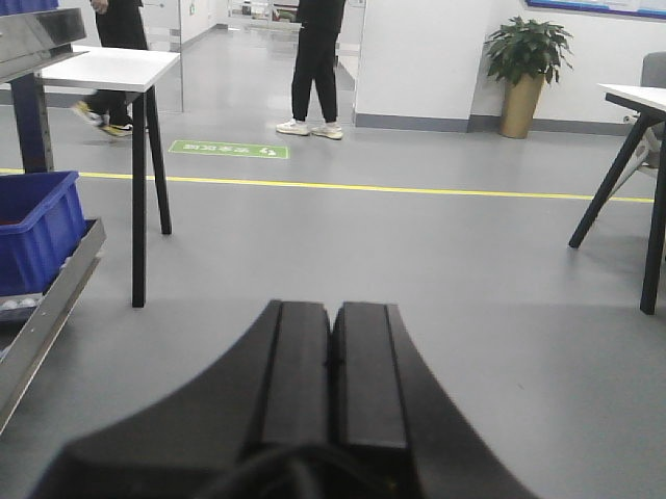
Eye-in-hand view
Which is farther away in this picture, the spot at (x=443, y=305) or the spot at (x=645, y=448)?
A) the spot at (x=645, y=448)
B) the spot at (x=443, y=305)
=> B
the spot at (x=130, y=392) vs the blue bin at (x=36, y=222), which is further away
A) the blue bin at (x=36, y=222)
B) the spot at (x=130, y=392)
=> B
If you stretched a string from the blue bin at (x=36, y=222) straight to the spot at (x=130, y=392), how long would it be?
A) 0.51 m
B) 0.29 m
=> A
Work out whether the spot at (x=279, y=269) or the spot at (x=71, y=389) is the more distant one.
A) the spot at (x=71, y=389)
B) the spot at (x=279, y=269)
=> B
